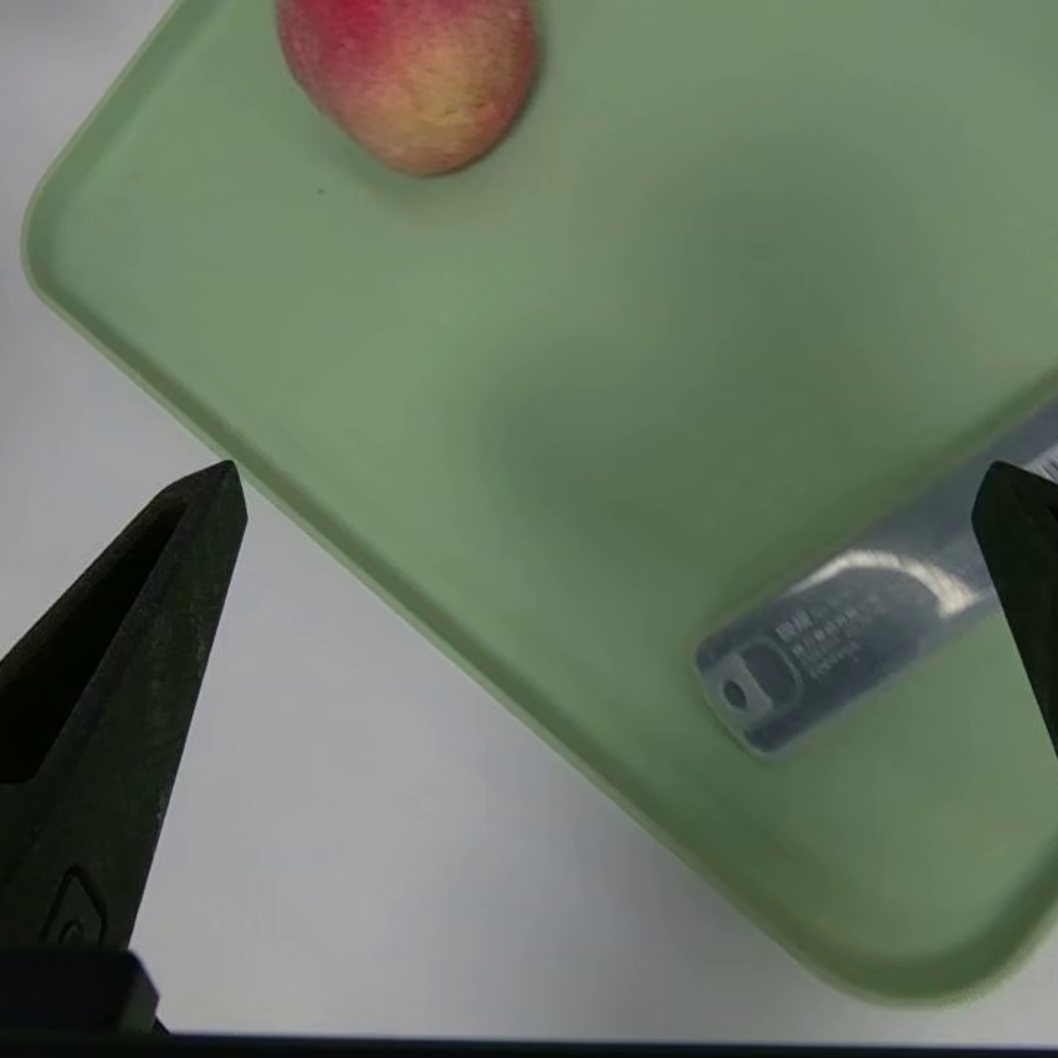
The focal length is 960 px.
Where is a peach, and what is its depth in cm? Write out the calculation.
Location: (415, 68)
Endpoints: (303, 87), (528, 87)
Apparent size = 528 - 303 = 225 px
Actual size: about 6.4 cm
Distance from the camera = focal length * actual size / apparent size = 960 * 6.4 / 225 = 27.3 cm
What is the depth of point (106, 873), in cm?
8.0
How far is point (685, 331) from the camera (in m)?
0.272
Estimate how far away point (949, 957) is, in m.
0.228
